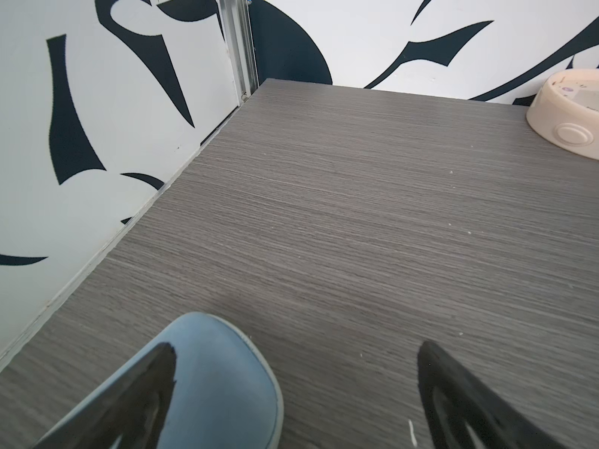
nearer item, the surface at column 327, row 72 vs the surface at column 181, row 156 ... surface at column 181, row 156
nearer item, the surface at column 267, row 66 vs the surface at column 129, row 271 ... surface at column 129, row 271
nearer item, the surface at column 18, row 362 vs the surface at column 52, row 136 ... surface at column 18, row 362
